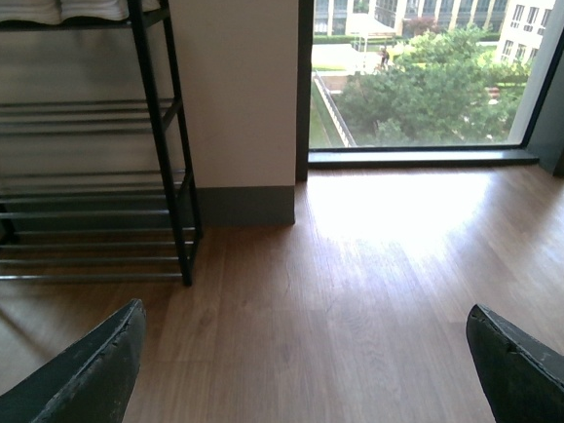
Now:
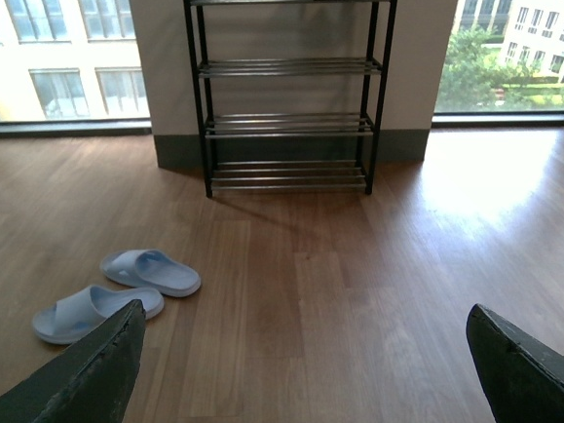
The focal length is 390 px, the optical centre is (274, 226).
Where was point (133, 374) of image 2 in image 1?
on the gripper
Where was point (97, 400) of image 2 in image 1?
on the gripper
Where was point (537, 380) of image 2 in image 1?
on the gripper
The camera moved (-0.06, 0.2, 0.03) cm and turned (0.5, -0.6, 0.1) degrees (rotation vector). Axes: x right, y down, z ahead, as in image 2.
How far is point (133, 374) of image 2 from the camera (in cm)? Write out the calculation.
Match in image 1: it moves with the camera, so can't triangulate
Estimated depth: about 9.2 cm
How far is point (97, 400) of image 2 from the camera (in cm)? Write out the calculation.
Match in image 1: it moves with the camera, so can't triangulate
Estimated depth: about 7.6 cm
